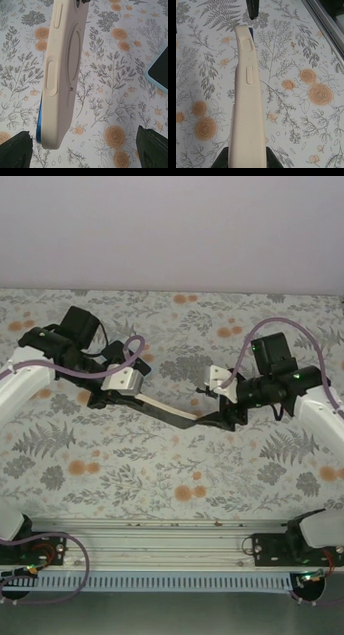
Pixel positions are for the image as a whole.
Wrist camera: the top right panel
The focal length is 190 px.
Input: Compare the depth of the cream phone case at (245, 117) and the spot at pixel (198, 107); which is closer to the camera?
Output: The cream phone case at (245, 117) is closer to the camera.
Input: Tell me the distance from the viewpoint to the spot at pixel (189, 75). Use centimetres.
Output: Roughly 36 centimetres from the viewpoint.
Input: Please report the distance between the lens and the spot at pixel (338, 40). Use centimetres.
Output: That's 38 centimetres.
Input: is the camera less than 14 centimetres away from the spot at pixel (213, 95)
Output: No.
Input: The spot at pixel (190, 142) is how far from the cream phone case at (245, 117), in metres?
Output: roughly 0.26 metres
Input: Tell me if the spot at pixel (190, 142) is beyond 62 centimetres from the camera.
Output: No.
